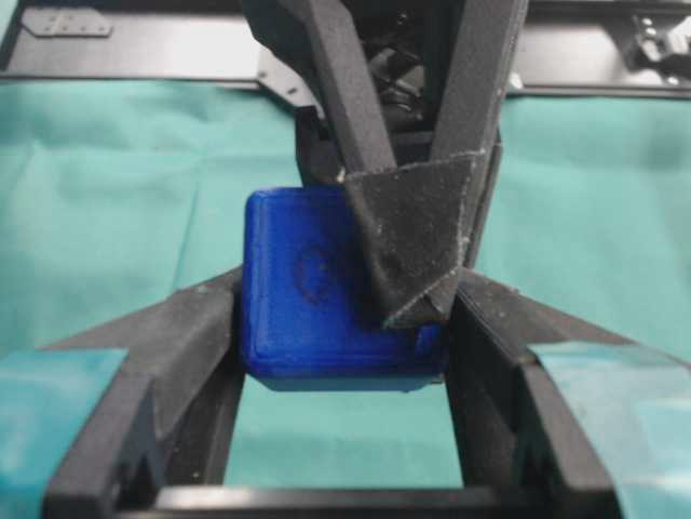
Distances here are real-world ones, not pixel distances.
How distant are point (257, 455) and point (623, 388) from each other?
36.7cm

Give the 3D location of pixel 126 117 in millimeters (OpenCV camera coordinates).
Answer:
(-187, -125, 623)

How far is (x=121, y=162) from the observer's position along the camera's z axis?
23.31 inches

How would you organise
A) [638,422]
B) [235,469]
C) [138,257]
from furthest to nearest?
[138,257] > [235,469] > [638,422]

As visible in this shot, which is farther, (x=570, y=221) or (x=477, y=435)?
(x=570, y=221)

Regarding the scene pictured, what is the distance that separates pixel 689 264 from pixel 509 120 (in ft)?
0.65

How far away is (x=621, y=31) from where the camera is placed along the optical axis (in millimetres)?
723

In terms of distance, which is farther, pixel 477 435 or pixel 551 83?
pixel 551 83

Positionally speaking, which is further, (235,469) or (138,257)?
(138,257)

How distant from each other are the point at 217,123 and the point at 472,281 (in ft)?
1.67

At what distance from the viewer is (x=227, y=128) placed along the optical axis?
619 millimetres

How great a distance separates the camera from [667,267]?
0.53 meters

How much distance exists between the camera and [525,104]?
633 millimetres

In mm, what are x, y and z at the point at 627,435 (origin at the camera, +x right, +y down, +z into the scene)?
(38, 23, 88)

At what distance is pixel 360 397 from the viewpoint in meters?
0.46

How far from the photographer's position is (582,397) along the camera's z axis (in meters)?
0.09

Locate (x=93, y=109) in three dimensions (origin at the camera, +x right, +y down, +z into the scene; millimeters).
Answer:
(-218, -132, 625)

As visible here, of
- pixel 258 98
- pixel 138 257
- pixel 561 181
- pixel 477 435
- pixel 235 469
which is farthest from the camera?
pixel 258 98

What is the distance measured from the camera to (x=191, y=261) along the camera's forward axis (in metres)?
0.53

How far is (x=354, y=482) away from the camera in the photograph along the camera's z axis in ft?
1.39

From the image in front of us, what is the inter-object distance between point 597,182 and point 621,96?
113 mm

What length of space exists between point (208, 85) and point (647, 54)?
17.30 inches

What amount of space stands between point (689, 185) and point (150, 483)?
0.59 meters
